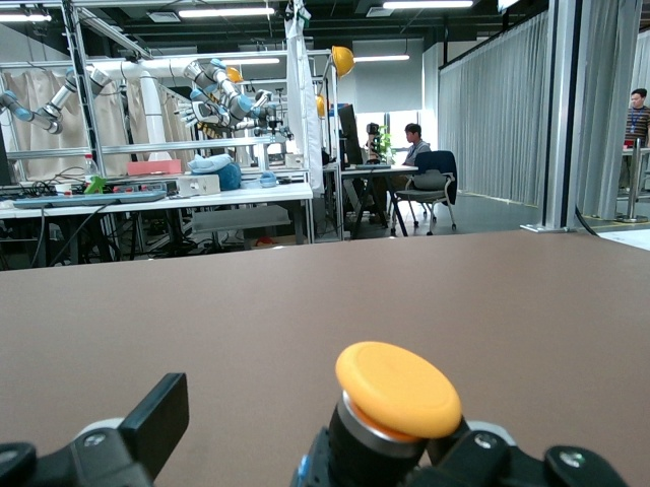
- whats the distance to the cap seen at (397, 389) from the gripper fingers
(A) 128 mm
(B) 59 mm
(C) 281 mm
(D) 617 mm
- (B) 59 mm
